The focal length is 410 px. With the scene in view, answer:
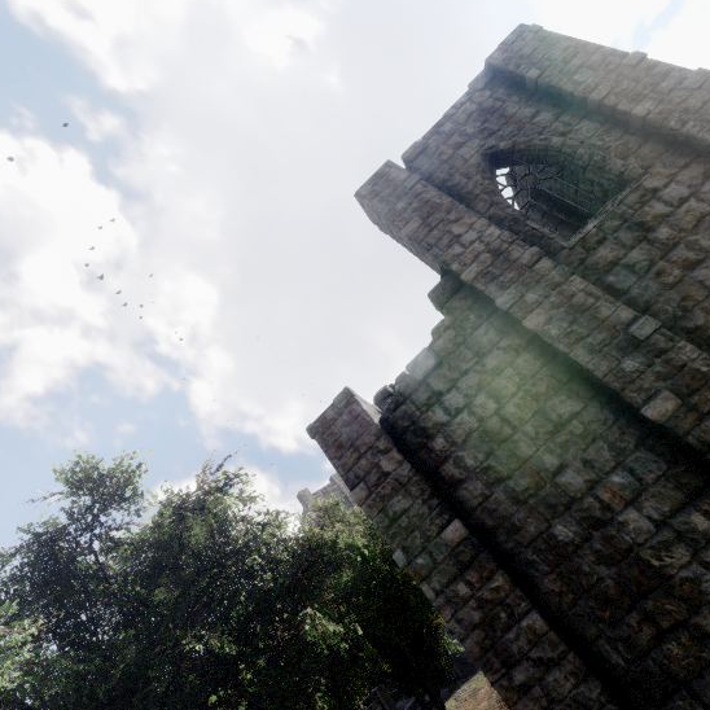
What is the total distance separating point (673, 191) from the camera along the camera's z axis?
26.1ft

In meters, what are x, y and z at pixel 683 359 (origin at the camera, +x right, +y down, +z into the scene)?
(5.24, 0.06, 6.81)

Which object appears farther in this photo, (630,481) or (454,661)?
(454,661)

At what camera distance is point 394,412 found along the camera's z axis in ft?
29.1

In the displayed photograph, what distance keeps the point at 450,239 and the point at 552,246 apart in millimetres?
2068

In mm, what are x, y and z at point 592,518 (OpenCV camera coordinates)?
(3859, 2647, 7005)

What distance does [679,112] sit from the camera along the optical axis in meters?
8.02

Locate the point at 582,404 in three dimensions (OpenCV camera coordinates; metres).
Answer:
(4.01, 0.87, 7.50)

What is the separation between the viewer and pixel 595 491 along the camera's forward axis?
23.3ft

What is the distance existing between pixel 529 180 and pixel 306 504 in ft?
151

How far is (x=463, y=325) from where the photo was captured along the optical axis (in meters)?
8.81

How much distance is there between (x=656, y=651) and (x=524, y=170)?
42.0ft

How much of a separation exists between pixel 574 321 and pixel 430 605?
18210mm

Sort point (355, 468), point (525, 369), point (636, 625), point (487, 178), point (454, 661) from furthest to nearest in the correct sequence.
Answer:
point (454, 661) > point (487, 178) > point (355, 468) > point (525, 369) > point (636, 625)

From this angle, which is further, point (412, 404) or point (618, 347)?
point (412, 404)

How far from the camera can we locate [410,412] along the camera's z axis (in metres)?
8.74

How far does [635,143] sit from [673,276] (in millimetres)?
3135

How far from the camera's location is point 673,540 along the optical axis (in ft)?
21.5

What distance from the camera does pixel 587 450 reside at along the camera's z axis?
729cm

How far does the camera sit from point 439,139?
10635 mm

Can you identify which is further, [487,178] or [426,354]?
[487,178]

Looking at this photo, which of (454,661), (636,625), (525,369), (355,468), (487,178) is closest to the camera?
(636,625)

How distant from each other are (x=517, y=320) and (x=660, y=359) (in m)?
2.30
